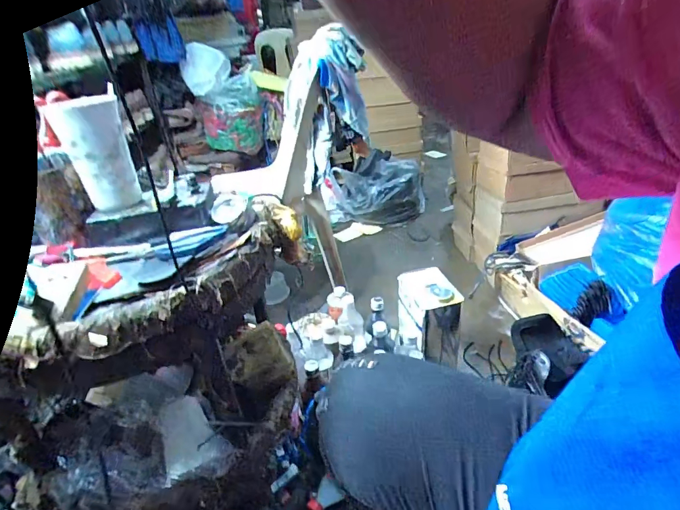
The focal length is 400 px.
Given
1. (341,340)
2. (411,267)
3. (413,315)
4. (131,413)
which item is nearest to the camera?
(131,413)

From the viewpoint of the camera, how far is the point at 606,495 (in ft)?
0.471

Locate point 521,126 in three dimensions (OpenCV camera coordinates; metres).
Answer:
(0.114, -0.081, 0.250)

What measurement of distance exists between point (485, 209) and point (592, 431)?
1184 mm

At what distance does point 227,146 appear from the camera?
5.849 ft

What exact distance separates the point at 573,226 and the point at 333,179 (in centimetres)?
97.8

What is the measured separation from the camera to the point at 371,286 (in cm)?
145.3

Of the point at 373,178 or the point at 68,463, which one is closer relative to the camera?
the point at 68,463

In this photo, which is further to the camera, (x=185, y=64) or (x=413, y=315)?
(x=185, y=64)

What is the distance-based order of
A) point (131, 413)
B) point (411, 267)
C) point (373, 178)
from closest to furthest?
1. point (131, 413)
2. point (411, 267)
3. point (373, 178)

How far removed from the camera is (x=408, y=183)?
1.731 meters

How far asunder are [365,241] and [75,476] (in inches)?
50.00

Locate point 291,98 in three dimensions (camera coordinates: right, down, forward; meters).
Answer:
(-0.125, -0.403, 1.028)

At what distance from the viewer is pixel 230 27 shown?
2.469m

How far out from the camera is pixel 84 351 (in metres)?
0.370

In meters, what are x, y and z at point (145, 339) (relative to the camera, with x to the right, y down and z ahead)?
(-0.191, 0.083, 0.392)

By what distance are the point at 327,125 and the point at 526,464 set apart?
920 millimetres

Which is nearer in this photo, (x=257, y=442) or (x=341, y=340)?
(x=257, y=442)

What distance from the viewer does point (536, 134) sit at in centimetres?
24.9

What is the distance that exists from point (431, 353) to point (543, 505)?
0.937 metres

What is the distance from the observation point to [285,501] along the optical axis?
0.719m

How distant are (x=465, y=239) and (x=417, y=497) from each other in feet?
3.689

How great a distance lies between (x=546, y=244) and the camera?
114.7 centimetres
